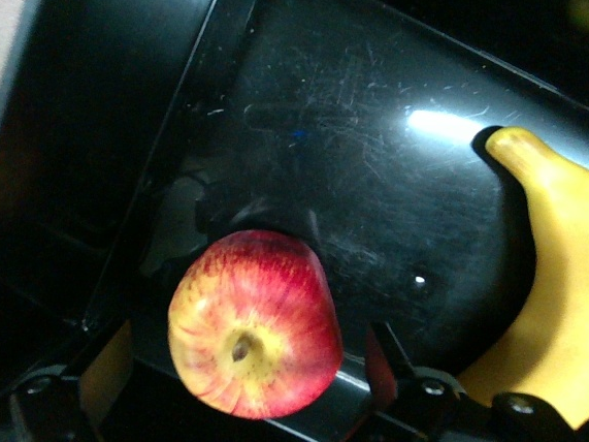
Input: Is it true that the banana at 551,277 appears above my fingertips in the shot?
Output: Yes.
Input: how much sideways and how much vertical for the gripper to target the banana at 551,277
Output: 13.2 cm to the right and 2.7 cm up, roughly.
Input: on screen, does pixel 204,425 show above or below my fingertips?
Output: In the photo, pixel 204,425 is below the fingertips.
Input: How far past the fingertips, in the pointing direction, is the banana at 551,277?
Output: Roughly 1.3 cm.
